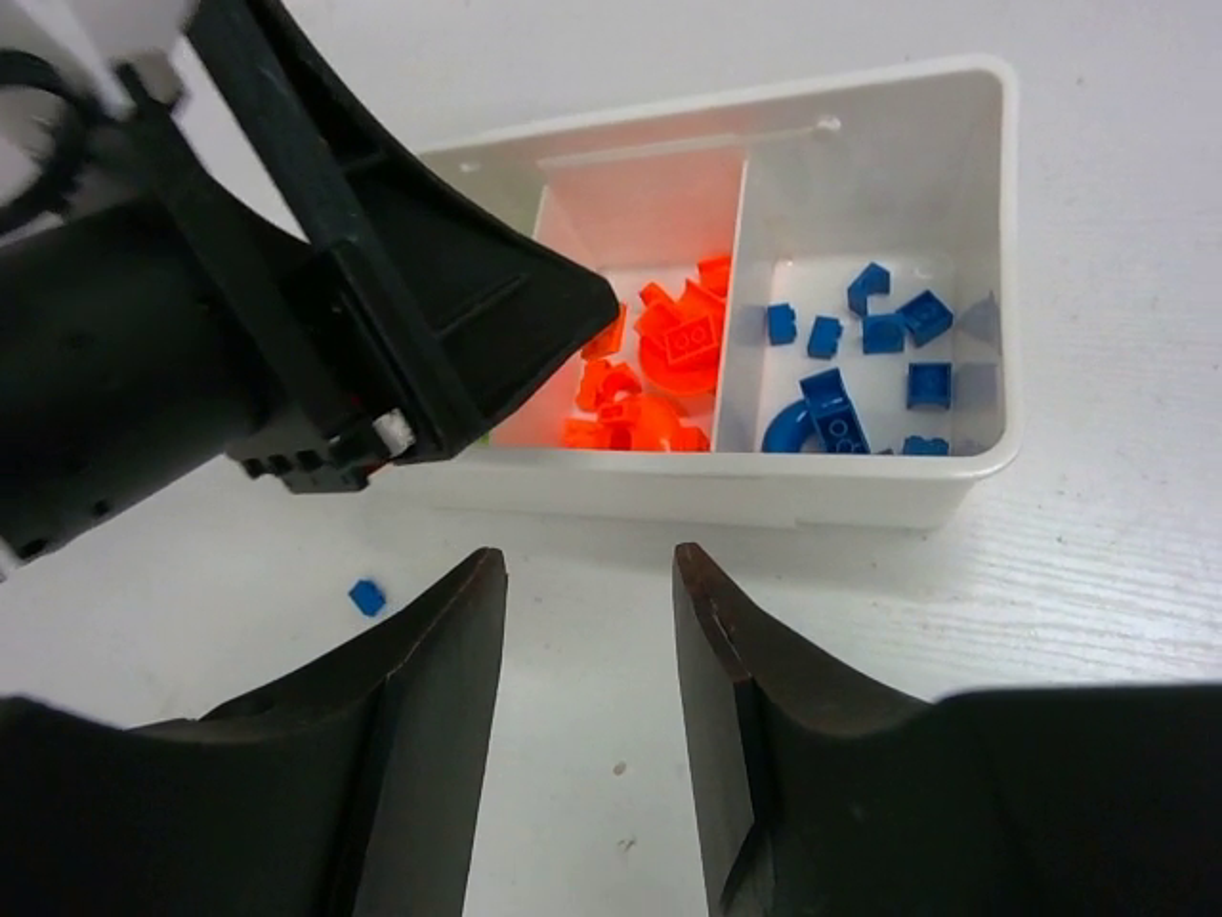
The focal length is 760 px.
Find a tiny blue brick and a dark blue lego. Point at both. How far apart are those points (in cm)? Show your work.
Tiny blue brick: pixel (783, 323), depth ≈ 31.9 cm
Dark blue lego: pixel (871, 281), depth ≈ 30.4 cm
Difference in the image plane ≈ 3.5 cm
Depth difference = 31.9 - 30.4 = 1.5 cm
Straight-line distance = √(difference in the image plane² + depth difference²) = √(3.5² + 1.5²) = 3.8 cm
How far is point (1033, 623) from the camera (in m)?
0.261
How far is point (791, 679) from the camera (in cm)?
8.1
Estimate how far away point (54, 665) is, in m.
0.426
